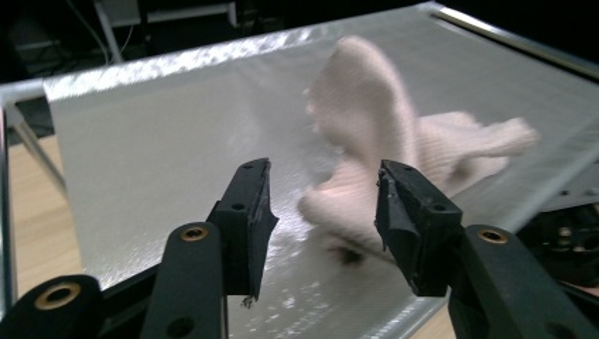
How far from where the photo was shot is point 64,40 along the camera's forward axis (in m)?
1.861

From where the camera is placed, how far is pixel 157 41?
1127 mm

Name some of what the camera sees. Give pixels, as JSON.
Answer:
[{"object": "crumpled pale pink cloth", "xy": [396, 156]}]

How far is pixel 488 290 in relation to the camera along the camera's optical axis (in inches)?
2.26

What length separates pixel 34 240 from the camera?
33.9 cm

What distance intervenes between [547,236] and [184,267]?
1.112ft

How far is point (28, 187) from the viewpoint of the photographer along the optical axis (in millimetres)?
392

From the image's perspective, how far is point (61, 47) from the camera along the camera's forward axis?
1.893 metres

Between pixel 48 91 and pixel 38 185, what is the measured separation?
240 mm

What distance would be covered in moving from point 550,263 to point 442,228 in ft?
0.940

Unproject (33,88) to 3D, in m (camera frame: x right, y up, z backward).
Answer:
(-0.190, 0.058, -0.217)

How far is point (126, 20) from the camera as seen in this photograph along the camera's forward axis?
1759 millimetres

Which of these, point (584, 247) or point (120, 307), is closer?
point (120, 307)

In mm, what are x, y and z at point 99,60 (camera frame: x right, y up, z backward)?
(-1222, 671, -1868)

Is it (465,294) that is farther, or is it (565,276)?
(565,276)

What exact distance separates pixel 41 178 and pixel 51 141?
84mm

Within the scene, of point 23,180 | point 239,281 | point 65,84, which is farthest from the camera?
point 23,180

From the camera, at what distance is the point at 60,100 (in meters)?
0.233
